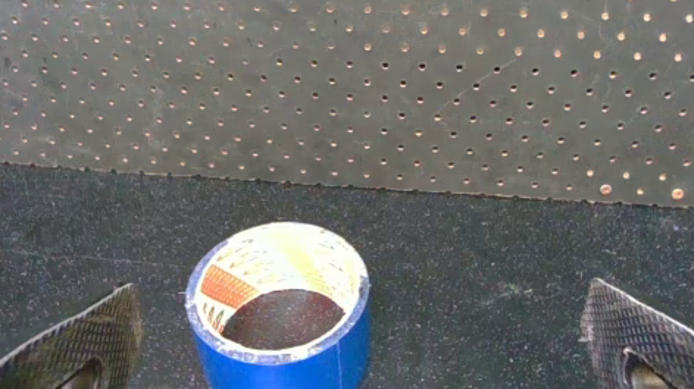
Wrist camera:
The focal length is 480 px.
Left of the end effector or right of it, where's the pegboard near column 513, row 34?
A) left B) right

B

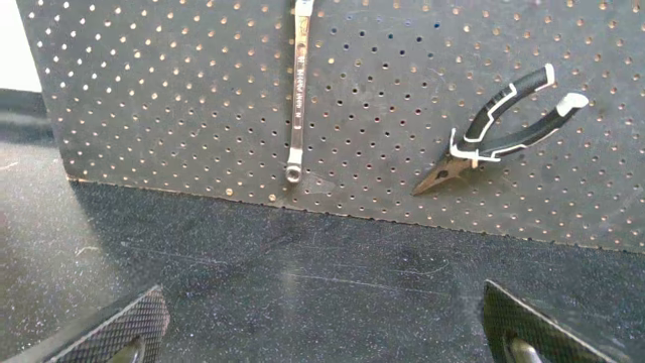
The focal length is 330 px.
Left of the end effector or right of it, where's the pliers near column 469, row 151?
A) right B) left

A

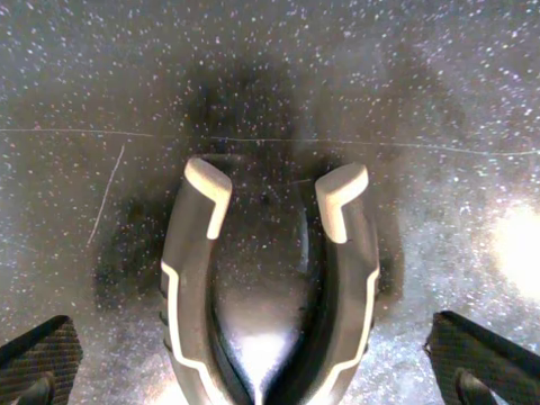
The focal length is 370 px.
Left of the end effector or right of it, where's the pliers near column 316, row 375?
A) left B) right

B

